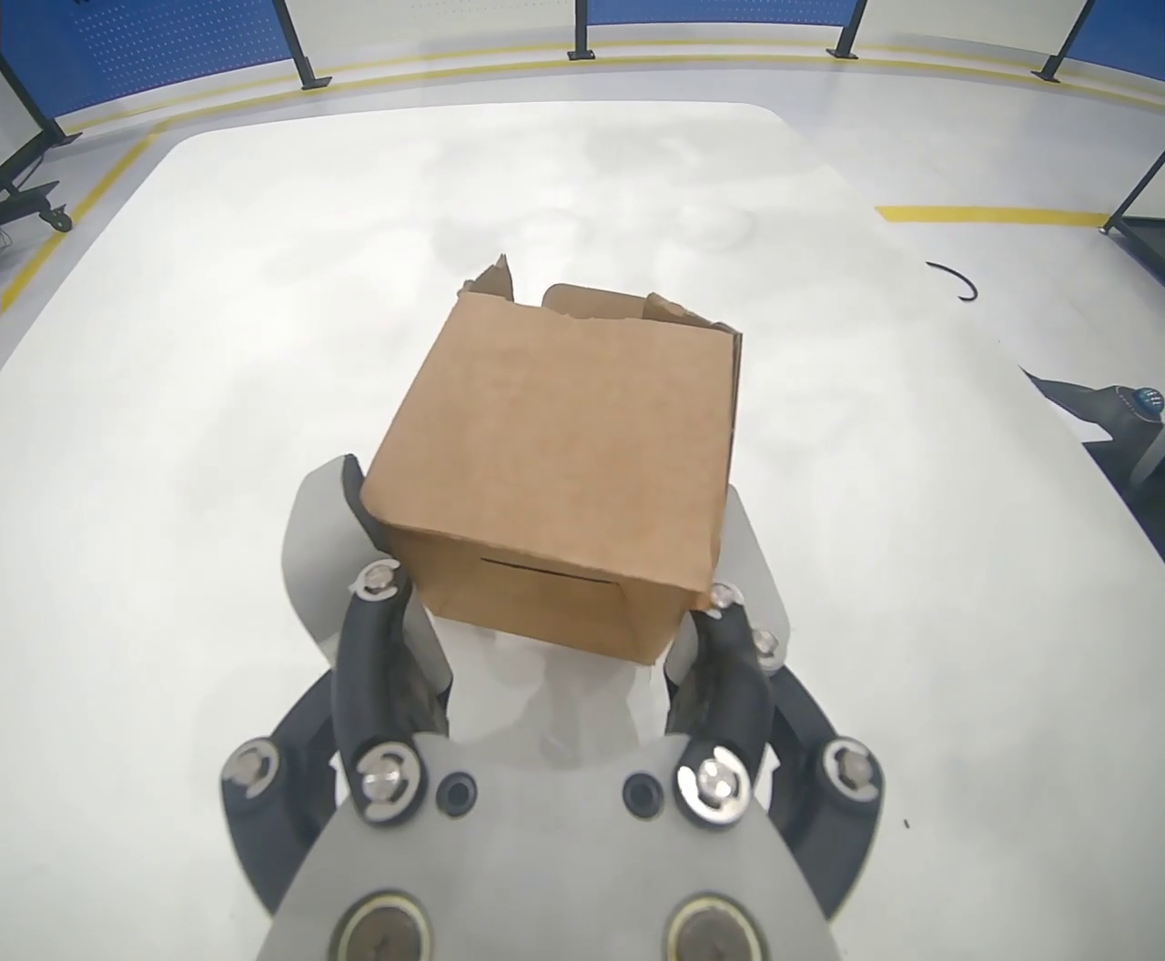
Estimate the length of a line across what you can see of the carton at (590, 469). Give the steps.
Actual size ≈ 8.1 cm
Endpoints: (394, 418), (724, 505)
Size in the image = √((724 − 394)² + (505 − 418)²) = 341 px
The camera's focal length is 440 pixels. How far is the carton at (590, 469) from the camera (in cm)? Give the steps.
Distance = focal length × actual size / size in the image = 440 × 8.1 / 341 = 10.5 cm
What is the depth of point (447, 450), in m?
0.102
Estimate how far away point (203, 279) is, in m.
0.270
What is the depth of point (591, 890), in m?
0.048
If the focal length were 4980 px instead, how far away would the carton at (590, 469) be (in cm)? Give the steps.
Distance = focal length × actual size / size in the image = 4980 × 8.1 / 341 = 118.3 cm
